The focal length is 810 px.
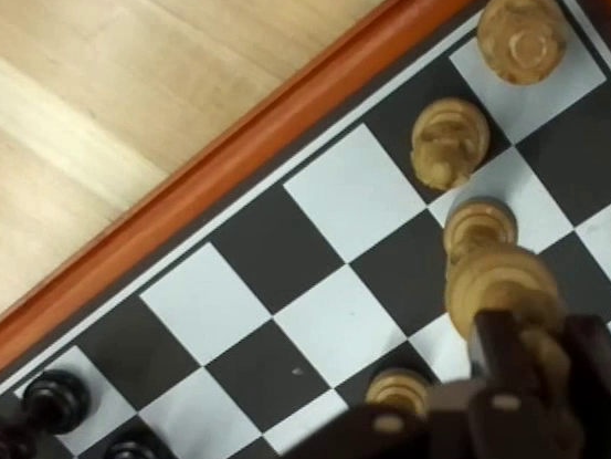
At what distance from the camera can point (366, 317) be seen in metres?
0.32

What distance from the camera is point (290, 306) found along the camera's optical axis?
33.0 cm

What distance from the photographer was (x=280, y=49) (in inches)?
12.71

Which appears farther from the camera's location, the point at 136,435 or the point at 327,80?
the point at 136,435

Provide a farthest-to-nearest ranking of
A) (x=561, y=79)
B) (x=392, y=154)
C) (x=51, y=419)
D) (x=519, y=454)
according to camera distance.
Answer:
(x=51, y=419) → (x=392, y=154) → (x=561, y=79) → (x=519, y=454)

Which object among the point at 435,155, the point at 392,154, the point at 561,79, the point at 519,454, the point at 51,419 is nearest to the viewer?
the point at 519,454

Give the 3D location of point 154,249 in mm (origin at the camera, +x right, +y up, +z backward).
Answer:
(-61, -8, -339)

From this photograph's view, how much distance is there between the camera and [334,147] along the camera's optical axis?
1.013ft

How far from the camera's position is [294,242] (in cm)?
32.2

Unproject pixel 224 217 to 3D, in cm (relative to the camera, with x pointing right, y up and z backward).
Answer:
(-3.1, 0.5, -32.6)

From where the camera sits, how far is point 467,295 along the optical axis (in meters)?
0.20

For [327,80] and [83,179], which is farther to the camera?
[83,179]

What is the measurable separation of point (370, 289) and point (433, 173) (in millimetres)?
86

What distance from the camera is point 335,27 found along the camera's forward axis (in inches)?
12.43

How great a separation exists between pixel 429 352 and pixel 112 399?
14.1cm

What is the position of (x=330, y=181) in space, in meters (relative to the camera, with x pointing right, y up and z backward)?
(0.010, 0.018, -0.312)

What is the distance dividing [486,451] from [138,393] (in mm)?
269

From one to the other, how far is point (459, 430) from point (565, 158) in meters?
0.19

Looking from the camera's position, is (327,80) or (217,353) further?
(217,353)

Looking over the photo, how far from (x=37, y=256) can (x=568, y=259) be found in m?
0.23

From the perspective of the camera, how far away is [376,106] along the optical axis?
30.1 cm

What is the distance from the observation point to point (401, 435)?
0.372ft

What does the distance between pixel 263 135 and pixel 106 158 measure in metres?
0.07
